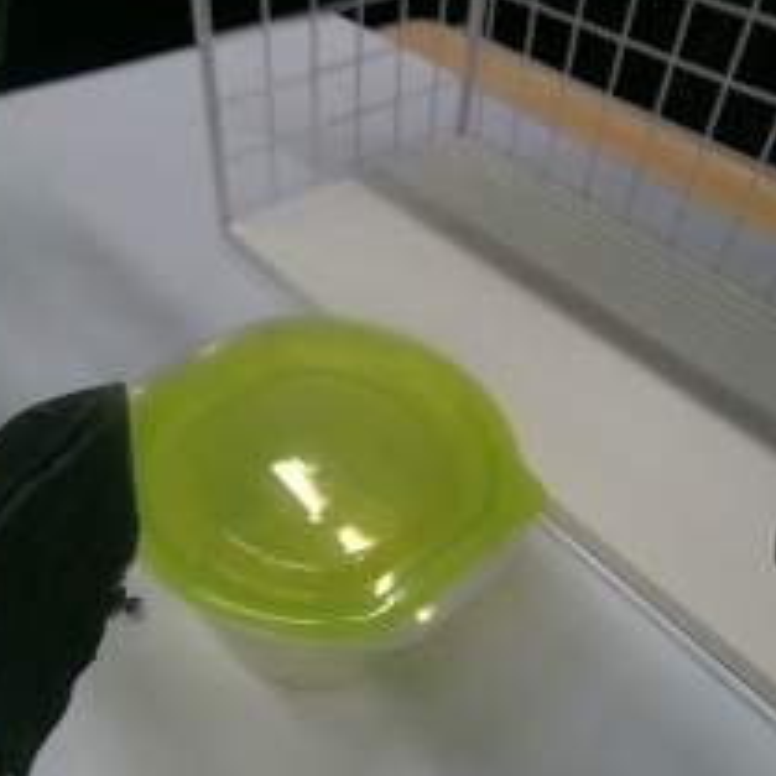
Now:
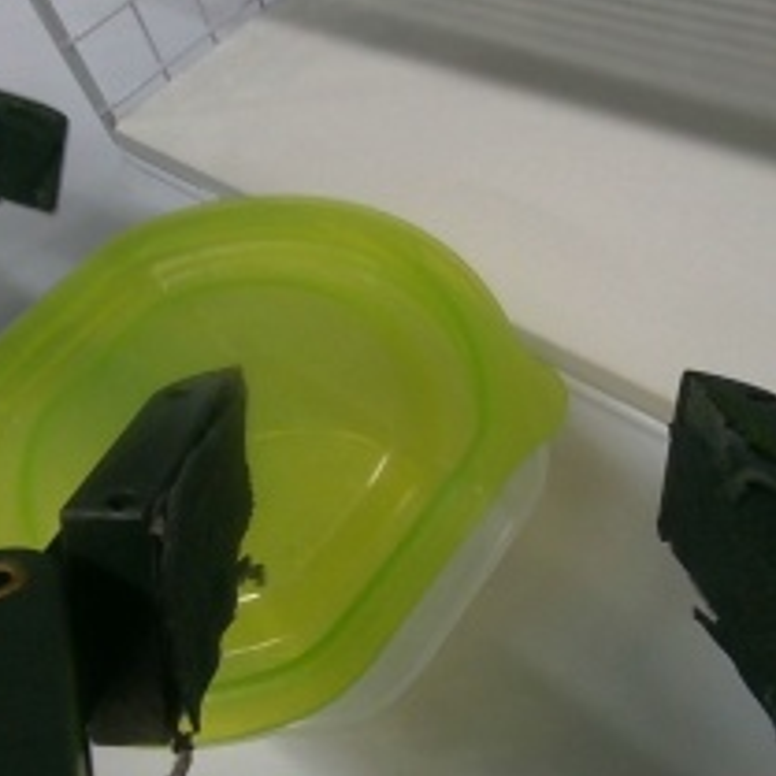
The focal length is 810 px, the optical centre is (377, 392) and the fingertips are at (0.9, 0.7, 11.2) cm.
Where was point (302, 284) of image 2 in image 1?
[385, 389]
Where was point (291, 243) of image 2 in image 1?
[383, 361]
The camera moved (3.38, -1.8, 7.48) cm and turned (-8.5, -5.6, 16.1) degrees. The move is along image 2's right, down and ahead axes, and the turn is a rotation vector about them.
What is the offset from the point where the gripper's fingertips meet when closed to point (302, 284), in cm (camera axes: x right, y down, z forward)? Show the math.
Match in image 1: (385, 389)
Lens distortion: small
Corrected for the turn = (385, 389) rotated by (8.5, 5.6, -16.1) degrees = (446, 256)
Shift in x = 446 - 302 = 144 px
Pixels from centre = 446 - 377 = 69 px
Depth = (focal length × move right - pixels from centre × move ahead) / shift = (810 × 3.38 - 69 × 7.48) / 144 = (2737.8 - 516.12) / 144 = 2221.68 / 144 = 15.4 cm
Right of the camera = (x - centre x) × depth / focal length = (302 - 377) × 15.4 / 810 = -1.4 cm
Down from the camera = (y - centre y) × depth / focal length = (284 - 392) × 15.4 / 810 = -2.1 cm
From the fingertips = (right, down, depth) - fingertips = (-1.4, -2.1, 15.4) - (0.9, 0.7, 11.2) = (-2.3, -2.8, 4.2) cm
Would the fingertips close on that exact spot? no
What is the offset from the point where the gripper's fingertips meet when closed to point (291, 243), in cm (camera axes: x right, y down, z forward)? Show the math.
Match in image 1: (383, 361)
Lens distortion: small
Corrected for the turn = (383, 361) rotated by (8.5, 5.6, -16.1) degrees = (436, 228)
Shift in x = 436 - 291 = 145 px
Pixels from centre = 436 - 377 = 59 px
Depth = (focal length × move right - pixels from centre × move ahead) / shift = (810 × 3.38 - 59 × 7.48) / 145 = (2737.8 - 441.32) / 145 = 2296.48 / 145 = 15.8 cm
Right of the camera = (x - centre x) × depth / focal length = (291 - 377) × 15.8 / 810 = -1.7 cm
Down from the camera = (y - centre y) × depth / focal length = (243 - 392) × 15.8 / 810 = -2.9 cm
From the fingertips = (right, down, depth) - fingertips = (-1.7, -2.9, 15.8) - (0.9, 0.7, 11.2) = (-2.6, -3.6, 4.6) cm
Would the fingertips close on that exact spot? no
